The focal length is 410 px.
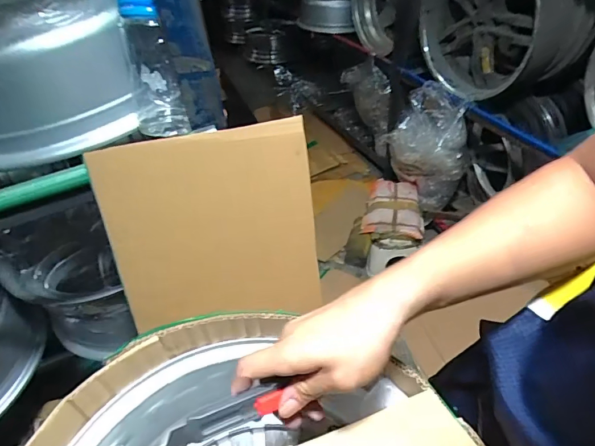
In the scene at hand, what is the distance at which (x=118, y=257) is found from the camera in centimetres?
52.0

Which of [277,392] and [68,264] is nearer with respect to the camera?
[277,392]

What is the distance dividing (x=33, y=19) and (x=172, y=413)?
1.592 ft

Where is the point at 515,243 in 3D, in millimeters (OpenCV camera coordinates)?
(175, 16, 335)

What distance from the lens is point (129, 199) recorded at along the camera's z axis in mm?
498

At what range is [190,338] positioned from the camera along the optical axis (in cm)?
48.4

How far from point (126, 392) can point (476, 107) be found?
5.141 feet

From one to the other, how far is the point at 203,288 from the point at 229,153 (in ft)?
0.644

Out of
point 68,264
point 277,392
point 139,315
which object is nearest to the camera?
point 277,392

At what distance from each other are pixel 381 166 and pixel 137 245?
7.266ft

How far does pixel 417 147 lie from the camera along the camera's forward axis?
1.631m

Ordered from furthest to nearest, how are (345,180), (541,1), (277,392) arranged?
(345,180)
(541,1)
(277,392)

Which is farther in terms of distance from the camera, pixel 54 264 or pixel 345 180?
pixel 345 180

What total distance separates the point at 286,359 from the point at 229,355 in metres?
0.197

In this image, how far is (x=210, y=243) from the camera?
546 mm

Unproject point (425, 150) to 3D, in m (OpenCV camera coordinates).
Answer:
(0.501, -0.285, 1.633)

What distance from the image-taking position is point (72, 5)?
18.59 inches

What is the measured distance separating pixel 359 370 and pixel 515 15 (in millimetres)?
1482

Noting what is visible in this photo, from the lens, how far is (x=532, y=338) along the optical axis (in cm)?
37.0

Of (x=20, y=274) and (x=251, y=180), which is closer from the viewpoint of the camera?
(x=251, y=180)

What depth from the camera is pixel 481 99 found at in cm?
158.2

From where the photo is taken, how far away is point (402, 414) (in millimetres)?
375

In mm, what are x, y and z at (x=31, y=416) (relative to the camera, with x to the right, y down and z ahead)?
(-757, 550, 1123)
